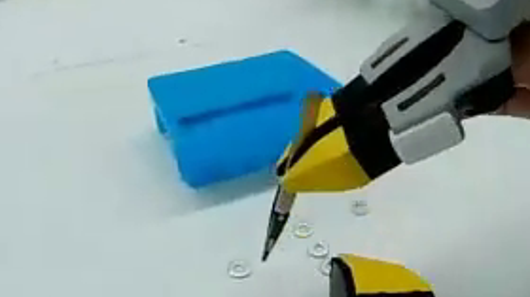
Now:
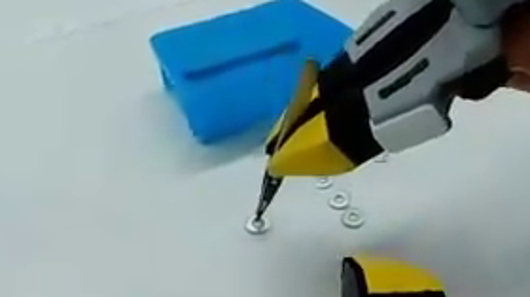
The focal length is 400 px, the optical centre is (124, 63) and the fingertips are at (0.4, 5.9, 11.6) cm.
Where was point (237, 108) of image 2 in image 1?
[229, 155]
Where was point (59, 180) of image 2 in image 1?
[49, 212]
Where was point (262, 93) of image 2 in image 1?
[253, 140]
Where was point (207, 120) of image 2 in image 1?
[198, 165]
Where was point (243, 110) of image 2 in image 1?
[234, 157]
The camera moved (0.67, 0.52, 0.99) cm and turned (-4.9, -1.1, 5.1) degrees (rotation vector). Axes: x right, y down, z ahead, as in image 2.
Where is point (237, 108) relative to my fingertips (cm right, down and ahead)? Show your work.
In image 1: (229, 155)
Lens distortion: small
Without the rotation = (229, 155) rotated by (4.9, 1.1, -5.1) degrees = (242, 110)
Parallax in x = 242 - 237 = 5 px, too small to triangulate
Estimated depth: about 30.9 cm
Right of the camera: about 9.0 cm
Down from the camera: about 3.6 cm
Offset = (right, down, depth) - fingertips = (9.0, 3.6, 30.9) - (0.4, 5.9, 11.6) = (8.6, -2.3, 19.3) cm
Would the fingertips close on that exact spot? no
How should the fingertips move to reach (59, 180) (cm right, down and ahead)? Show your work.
In image 1: (49, 212)
Lens distortion: too large to triangulate
Estimated depth: about 32.4 cm
Right of the camera: about -5.4 cm
Down from the camera: about 9.8 cm
Offset = (right, down, depth) - fingertips = (-5.4, 9.8, 32.4) - (0.4, 5.9, 11.6) = (-5.8, 3.9, 20.8) cm
Would the fingertips close on that exact spot? no
